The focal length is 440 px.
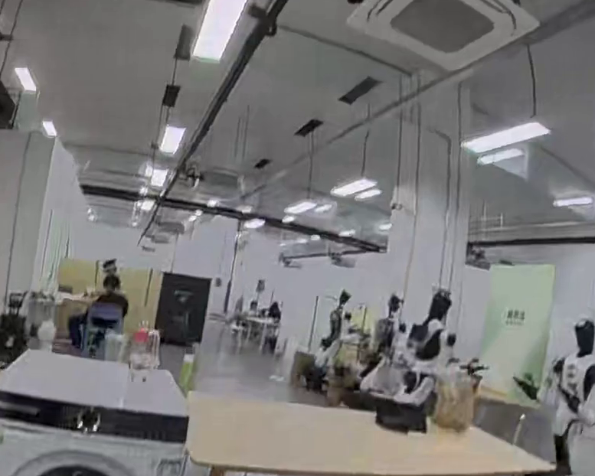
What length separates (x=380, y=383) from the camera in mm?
5139

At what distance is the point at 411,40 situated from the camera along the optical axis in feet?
10.49

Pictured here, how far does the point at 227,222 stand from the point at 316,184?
1929 mm

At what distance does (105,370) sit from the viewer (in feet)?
4.58

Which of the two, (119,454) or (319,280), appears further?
(319,280)

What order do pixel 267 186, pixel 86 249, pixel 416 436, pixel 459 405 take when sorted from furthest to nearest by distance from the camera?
pixel 267 186, pixel 86 249, pixel 459 405, pixel 416 436

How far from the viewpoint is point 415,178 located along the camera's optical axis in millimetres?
6822

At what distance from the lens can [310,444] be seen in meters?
1.43

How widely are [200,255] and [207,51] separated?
14.839ft

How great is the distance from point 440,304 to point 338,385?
2.10 metres

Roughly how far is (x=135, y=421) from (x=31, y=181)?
5444 mm

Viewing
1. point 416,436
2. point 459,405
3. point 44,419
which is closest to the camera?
point 44,419

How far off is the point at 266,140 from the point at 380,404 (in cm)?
753.3

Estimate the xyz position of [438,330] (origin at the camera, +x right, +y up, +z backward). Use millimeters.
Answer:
(1344, -773, -3977)

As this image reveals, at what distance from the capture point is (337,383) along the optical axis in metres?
5.67

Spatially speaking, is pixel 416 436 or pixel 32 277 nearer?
pixel 416 436

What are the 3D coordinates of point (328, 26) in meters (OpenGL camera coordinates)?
(0.638, 2.990, -5.981)

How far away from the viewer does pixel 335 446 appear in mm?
1458

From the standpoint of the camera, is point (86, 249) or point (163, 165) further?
point (163, 165)

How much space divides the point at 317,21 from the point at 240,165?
147.13 inches

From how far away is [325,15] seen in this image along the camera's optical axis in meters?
5.73

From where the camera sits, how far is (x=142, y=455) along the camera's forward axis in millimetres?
1035

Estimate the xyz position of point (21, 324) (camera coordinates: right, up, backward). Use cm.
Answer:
(-156.3, -46.3, -210.2)
